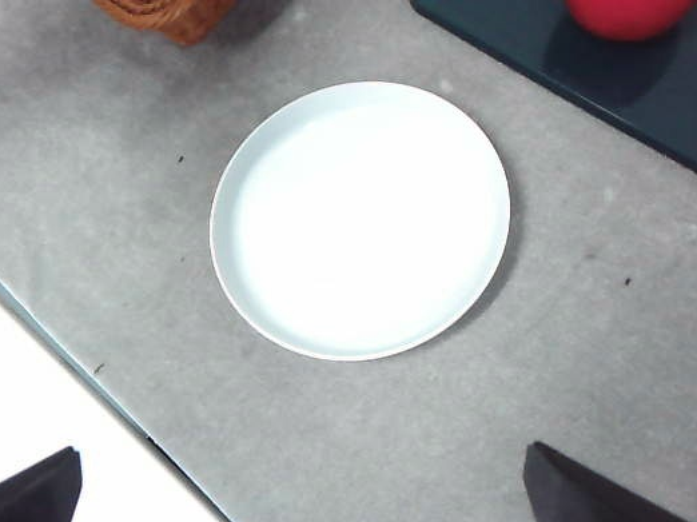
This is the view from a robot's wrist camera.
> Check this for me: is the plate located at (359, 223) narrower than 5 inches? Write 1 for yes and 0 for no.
0
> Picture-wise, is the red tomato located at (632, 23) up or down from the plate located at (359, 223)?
Up.
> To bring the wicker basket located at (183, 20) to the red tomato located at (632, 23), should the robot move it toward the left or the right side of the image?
Right.
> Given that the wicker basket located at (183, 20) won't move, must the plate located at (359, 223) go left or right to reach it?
Left.
